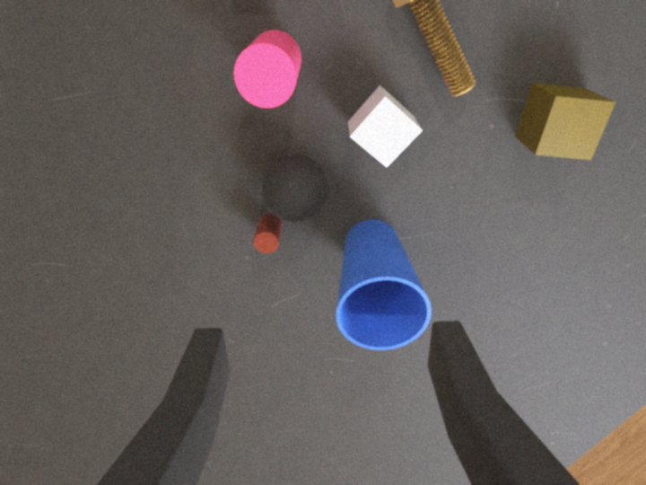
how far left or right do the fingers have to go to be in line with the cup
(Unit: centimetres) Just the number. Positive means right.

+5.3

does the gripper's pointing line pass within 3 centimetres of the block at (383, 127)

No.

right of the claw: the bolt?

Yes.

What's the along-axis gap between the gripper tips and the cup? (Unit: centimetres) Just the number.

21.3

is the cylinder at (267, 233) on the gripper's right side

No.

